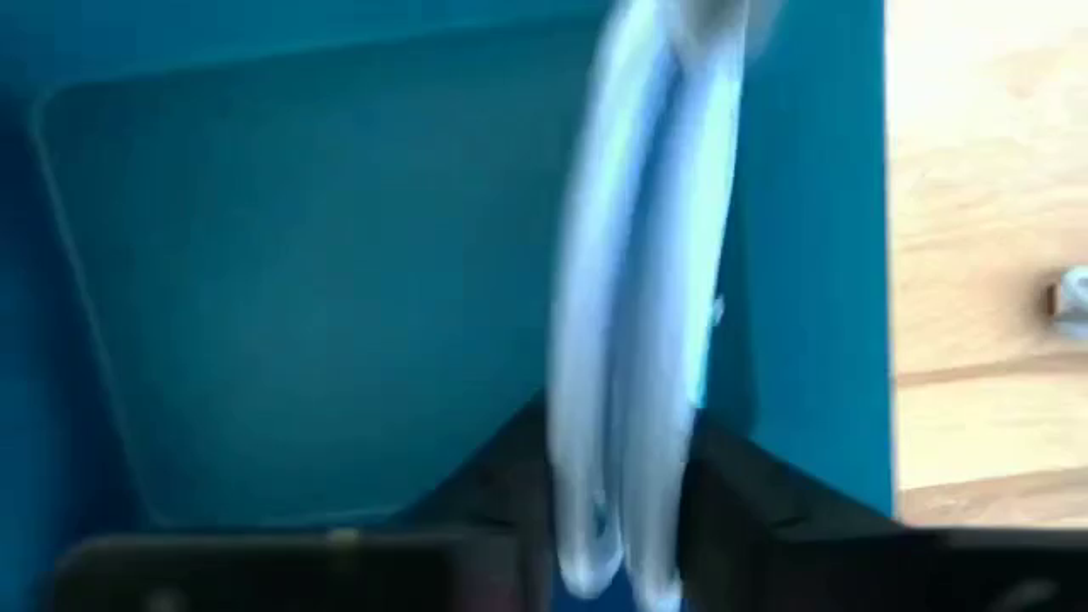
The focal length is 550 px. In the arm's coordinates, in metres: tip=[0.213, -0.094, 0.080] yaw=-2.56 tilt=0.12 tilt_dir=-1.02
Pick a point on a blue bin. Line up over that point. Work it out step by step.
Blue bin: at (284, 160)
Spot straight below the gripper: (599, 407)
Offset right in the image ≈ -0.107 m
Offset up in the image ≈ 0.051 m
Image right, in the arm's axes = (cos(yaw), sin(yaw)) = (cos(-2.56), sin(-2.56)) = (-0.836, -0.549)
Image up, in the arm's axes = (-sin(yaw), cos(yaw)) = (0.549, -0.836)
Move = offset right · image right + offset up · image up = -0.107 · (-0.836, -0.549) + 0.051 · (0.549, -0.836) = (0.117, 0.016) m
Target = tip + move = (0.213, -0.094) + (0.117, 0.016) = (0.330, -0.078) m
Length of the move = √(0.117² + 0.016²) = 0.118 m
Lined up to begin with (within 0.02 m)? 0.118 ≥ 0.02, so no
